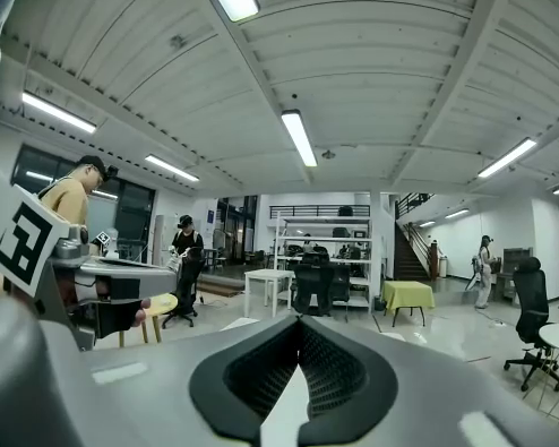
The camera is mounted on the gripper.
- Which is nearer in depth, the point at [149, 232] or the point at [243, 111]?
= point at [243, 111]
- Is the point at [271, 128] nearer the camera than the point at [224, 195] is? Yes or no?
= Yes.
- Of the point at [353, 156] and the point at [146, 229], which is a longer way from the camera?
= point at [146, 229]
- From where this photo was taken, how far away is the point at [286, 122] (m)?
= 1.77
